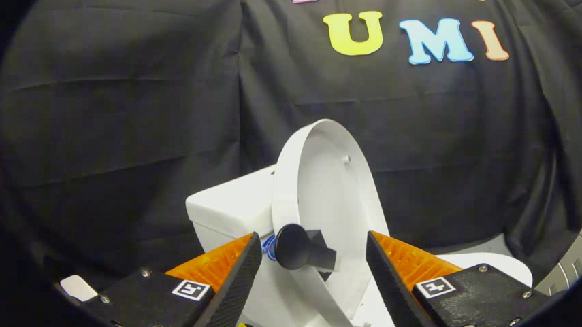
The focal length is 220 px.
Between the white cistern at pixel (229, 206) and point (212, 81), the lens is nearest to the white cistern at pixel (229, 206).
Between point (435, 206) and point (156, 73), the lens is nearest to point (156, 73).
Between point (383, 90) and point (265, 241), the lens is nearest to point (265, 241).
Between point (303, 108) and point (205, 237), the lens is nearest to point (205, 237).
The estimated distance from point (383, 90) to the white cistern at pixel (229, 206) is 106.9 cm.
